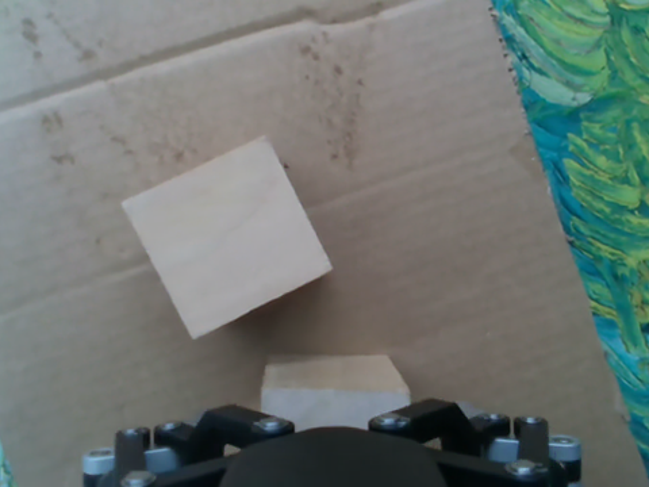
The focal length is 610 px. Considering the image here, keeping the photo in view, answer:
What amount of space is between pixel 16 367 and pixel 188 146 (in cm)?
13.1

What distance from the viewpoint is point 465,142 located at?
0.985ft

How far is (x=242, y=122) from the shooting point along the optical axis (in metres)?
0.292

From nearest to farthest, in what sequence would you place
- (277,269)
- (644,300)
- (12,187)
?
(277,269)
(12,187)
(644,300)

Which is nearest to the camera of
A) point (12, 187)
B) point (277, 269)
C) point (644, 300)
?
point (277, 269)

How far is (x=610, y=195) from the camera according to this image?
0.311 metres

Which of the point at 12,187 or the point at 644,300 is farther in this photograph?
the point at 644,300

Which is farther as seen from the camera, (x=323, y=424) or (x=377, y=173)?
(x=377, y=173)

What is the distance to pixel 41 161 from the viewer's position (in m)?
0.289

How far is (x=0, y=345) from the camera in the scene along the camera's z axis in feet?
0.956

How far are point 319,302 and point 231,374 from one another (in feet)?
0.178

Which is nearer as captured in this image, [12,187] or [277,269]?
[277,269]

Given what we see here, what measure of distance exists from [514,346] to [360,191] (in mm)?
110

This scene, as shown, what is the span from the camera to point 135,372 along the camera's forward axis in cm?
29.4

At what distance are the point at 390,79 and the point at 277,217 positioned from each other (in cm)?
10.5

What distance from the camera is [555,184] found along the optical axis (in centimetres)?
30.9

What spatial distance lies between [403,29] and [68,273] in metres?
0.198

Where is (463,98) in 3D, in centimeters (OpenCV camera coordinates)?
(6.8, -7.2, 29.9)

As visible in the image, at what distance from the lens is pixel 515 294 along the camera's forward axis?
0.304 meters

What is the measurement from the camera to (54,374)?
0.293 m

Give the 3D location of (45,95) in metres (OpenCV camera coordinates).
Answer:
(-0.129, -0.068, 0.287)

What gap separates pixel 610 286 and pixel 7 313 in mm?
296

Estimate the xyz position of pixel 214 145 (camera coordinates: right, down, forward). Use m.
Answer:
(-0.052, -0.047, 0.292)
